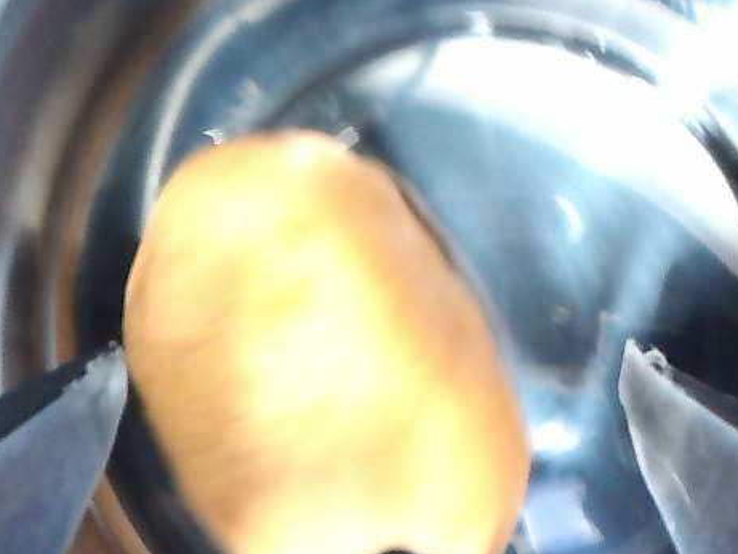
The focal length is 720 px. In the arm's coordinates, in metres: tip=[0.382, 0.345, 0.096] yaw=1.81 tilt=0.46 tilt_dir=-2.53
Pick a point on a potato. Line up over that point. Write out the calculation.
Potato: at (320, 373)
Going straight down, the gripper lands at: (388, 364)
Offset right in the image: about -0.003 m
Offset up in the image: about 0.004 m
Image right, in the arm's axes = (cos(yaw), sin(yaw)) = (cos(1.81), sin(1.81)) = (-0.237, 0.972)
Image up, in the arm's axes = (-sin(yaw), cos(yaw)) = (-0.972, -0.237)
Move = offset right * image right + offset up * image up = -0.003 * (-0.237, 0.972) + 0.004 * (-0.972, -0.237) = (-0.003, -0.004) m
Target = tip + move = (0.382, 0.345) + (-0.003, -0.004) = (0.379, 0.341) m
Distance to move = sqrt((-0.003)^2 + (-0.004)^2) = 0.005 m
Lined up to begin with (within 0.02 m)? 0.005 < 0.02, so yes
